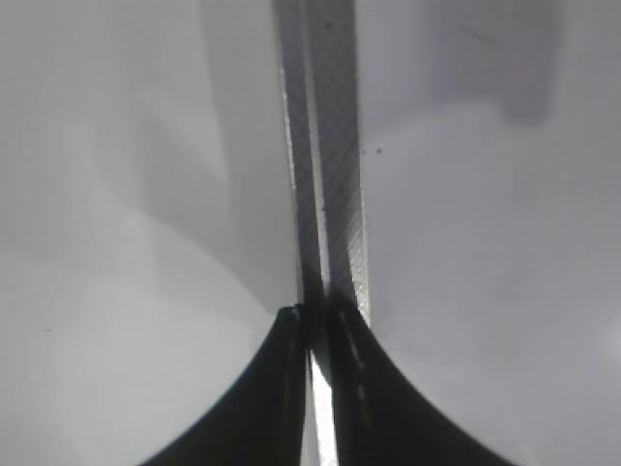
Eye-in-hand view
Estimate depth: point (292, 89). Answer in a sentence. The camera sees point (292, 89) at a depth of 10.4 centimetres.
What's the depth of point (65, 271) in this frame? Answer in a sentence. Along the camera's viewing axis, point (65, 271) is 12.0 centimetres out.
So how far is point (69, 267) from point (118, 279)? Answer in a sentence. The distance separating point (69, 267) and point (118, 279) is roughly 1.2 centimetres.
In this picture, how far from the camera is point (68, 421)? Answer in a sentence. Point (68, 421) sits 13.4 centimetres from the camera.
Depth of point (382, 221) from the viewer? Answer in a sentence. Point (382, 221) lies at roughly 11.9 centimetres from the camera.
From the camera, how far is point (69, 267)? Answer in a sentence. The range from the camera to point (69, 267) is 12.0 centimetres.
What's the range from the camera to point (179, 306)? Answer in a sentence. Point (179, 306) appears at a camera distance of 12.5 centimetres.
